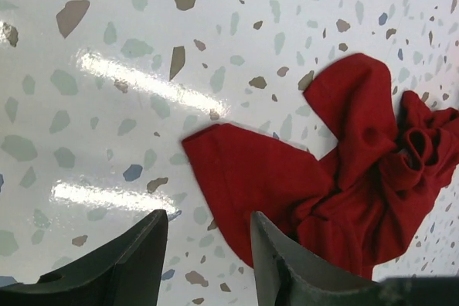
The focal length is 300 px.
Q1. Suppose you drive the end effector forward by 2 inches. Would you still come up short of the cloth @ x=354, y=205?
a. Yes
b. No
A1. a.

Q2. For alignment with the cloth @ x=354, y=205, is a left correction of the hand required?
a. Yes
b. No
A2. b.

